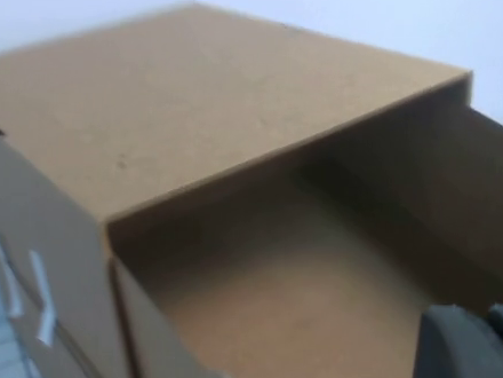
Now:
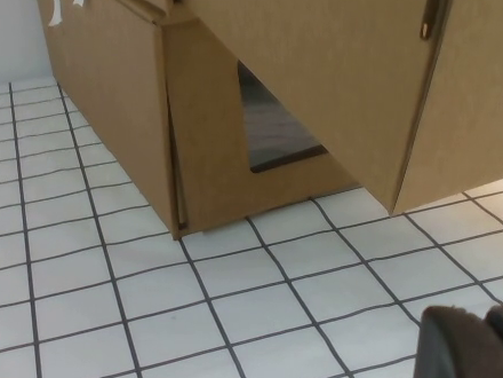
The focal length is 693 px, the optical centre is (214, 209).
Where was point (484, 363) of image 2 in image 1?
on the gripper
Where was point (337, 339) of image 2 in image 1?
out of view
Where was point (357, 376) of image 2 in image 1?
out of view
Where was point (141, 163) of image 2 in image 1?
out of view
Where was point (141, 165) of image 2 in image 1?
out of view
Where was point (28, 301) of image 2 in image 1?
out of view
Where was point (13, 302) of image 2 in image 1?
out of view
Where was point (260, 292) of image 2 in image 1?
out of view
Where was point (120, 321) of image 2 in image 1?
out of view
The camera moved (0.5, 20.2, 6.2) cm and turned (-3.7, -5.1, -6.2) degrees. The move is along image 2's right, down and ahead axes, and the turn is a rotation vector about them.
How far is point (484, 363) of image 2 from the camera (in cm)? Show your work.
In image 1: it moves with the camera, so can't triangulate
Estimated depth ~ 9.6 cm
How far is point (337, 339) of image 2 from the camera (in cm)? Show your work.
In image 1: out of view, so can't triangulate
Estimated depth ~ 36.2 cm
